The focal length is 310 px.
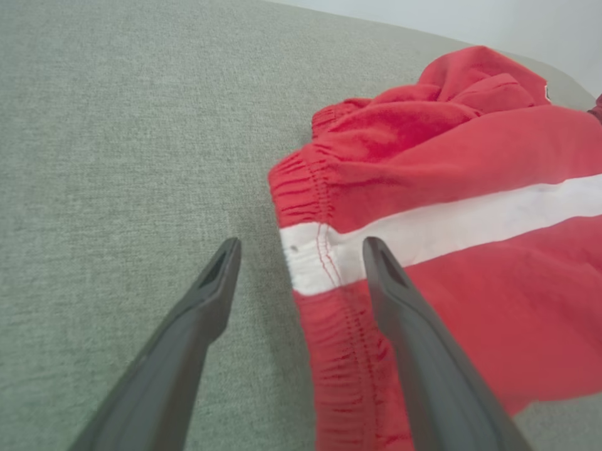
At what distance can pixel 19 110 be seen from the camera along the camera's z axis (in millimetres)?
147

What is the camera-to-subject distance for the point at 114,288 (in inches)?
4.61

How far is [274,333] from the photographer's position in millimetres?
127

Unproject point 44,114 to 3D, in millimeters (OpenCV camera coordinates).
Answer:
(-129, -56, 149)

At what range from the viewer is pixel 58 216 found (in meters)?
0.125

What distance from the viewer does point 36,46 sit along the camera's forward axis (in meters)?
0.177

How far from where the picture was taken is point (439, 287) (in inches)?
5.47

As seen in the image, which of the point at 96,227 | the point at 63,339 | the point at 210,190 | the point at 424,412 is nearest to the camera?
the point at 424,412

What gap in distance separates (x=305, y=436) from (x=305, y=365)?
26mm

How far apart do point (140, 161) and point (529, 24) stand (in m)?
0.836

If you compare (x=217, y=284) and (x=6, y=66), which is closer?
(x=217, y=284)

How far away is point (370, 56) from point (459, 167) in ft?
0.685

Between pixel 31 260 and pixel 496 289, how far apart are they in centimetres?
20.0

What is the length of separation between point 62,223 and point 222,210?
0.220 ft

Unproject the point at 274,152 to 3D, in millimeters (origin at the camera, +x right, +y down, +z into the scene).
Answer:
(-14, -42, 177)

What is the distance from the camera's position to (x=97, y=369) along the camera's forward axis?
10.3 centimetres

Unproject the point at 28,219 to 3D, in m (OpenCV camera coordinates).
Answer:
(-0.112, -0.003, 0.121)

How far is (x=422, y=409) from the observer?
6.2 centimetres

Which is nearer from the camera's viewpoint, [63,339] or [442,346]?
[442,346]

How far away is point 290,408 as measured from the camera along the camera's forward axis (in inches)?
4.56

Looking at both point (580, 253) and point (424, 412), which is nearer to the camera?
point (424, 412)

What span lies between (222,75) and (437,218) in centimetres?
16.3

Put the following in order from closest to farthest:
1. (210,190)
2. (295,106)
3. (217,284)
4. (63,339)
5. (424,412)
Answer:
(424,412), (217,284), (63,339), (210,190), (295,106)
